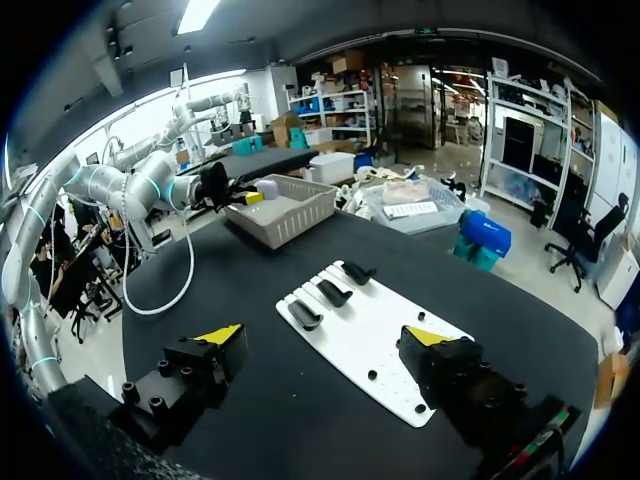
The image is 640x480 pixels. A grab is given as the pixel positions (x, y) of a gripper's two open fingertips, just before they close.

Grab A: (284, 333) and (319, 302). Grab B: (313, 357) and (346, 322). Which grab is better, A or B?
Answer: A

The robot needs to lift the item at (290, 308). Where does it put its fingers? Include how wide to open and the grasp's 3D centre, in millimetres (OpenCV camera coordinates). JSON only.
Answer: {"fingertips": [[293, 330], [318, 311]], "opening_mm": 50, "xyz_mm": [-28, 107, 310]}

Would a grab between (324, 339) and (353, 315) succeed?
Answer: No

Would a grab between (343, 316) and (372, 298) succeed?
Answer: No

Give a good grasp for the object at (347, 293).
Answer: [[323, 307], [343, 289]]

